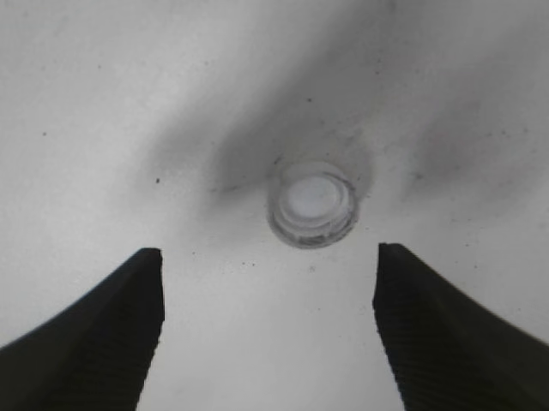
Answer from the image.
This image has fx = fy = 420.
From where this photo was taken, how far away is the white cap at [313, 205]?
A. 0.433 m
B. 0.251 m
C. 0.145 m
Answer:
C. 0.145 m
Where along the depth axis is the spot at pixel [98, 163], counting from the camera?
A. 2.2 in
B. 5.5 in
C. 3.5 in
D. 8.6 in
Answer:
B. 5.5 in
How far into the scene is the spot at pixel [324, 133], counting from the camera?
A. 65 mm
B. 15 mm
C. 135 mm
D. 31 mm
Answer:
C. 135 mm
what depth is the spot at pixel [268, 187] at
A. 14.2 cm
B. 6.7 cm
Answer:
A. 14.2 cm
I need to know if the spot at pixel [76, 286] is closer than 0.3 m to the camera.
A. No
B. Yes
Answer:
B. Yes
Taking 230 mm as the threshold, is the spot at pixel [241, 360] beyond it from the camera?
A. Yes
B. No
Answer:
B. No
